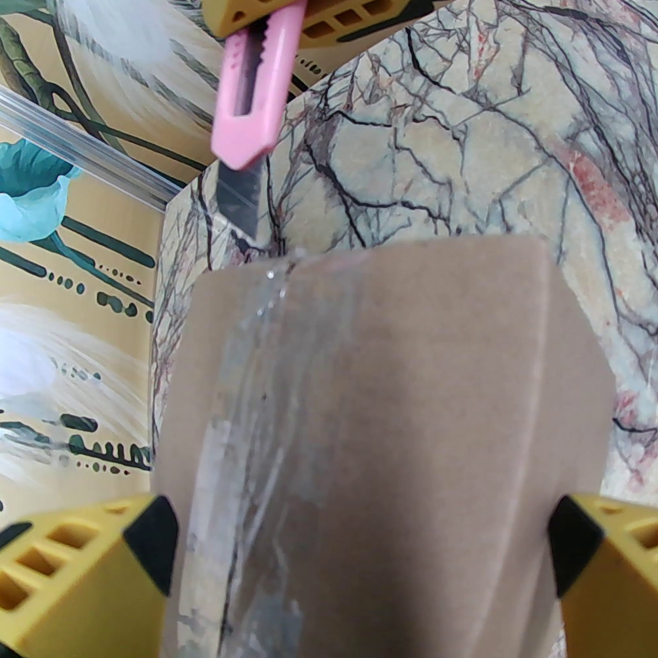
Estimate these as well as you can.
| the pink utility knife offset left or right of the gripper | Left: 1.0 in. |
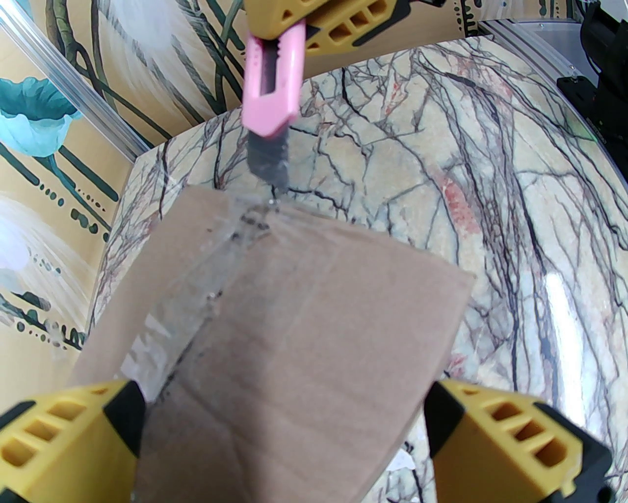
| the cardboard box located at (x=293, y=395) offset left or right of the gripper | Right: 0.3 in. |
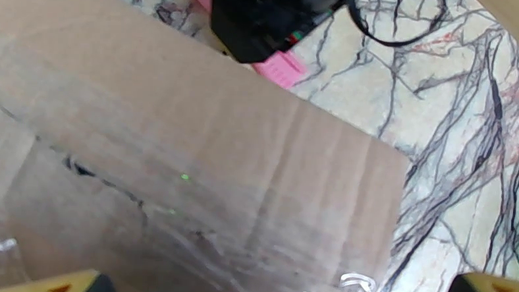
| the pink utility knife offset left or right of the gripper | Right: 0.8 in. |
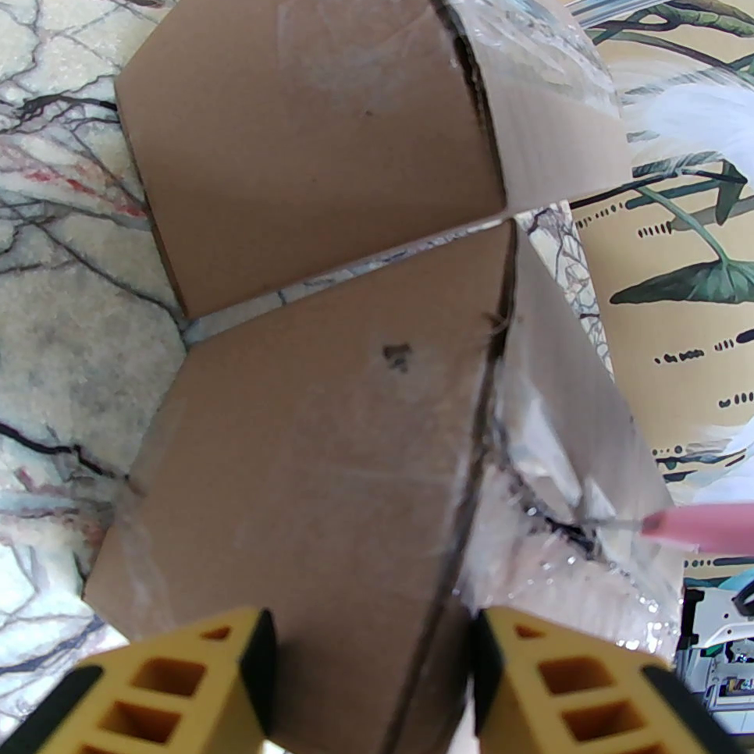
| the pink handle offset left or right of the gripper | Right: 3.0 in. |
